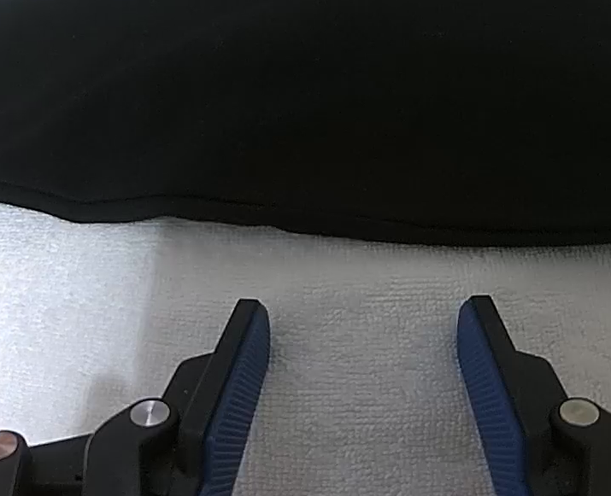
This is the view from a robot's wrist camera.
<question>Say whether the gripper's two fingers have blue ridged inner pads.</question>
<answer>Yes, they do.</answer>
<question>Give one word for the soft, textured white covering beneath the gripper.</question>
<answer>Towel</answer>
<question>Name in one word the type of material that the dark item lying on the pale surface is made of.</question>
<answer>Fabric</answer>
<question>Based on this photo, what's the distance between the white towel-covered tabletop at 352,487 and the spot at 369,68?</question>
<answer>Close to 12.9 cm.</answer>
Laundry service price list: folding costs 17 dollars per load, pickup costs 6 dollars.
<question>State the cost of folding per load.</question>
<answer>17 dollars</answer>
